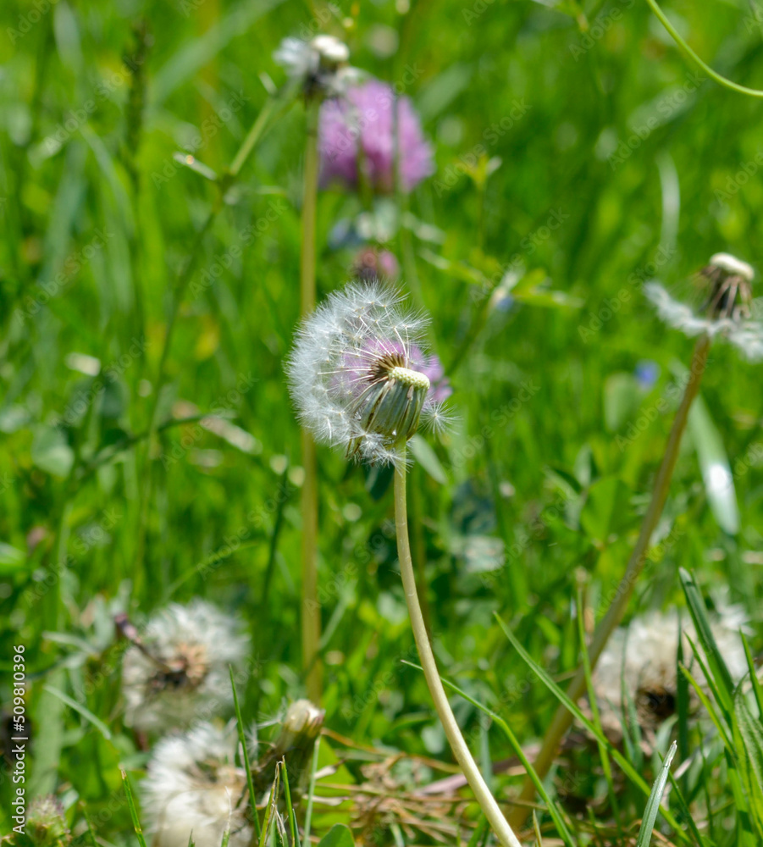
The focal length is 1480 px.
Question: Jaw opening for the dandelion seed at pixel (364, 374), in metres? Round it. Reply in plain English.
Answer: For the dandelion seed at pixel (364, 374), the width is 0.04 metres.

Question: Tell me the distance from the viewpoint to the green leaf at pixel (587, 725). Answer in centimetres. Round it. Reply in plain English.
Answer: The green leaf at pixel (587, 725) has a depth from the camera of 35 centimetres.

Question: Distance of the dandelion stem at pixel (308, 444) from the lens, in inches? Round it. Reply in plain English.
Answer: The dandelion stem at pixel (308, 444) has a depth from the camera of 16 inches.

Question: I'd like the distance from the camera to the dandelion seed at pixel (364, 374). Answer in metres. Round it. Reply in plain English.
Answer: The range from the camera to the dandelion seed at pixel (364, 374) is 0.32 metres.

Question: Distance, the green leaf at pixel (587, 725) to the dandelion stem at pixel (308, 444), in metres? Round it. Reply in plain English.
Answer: Between the green leaf at pixel (587, 725) and the dandelion stem at pixel (308, 444), the distance is 0.11 metres.

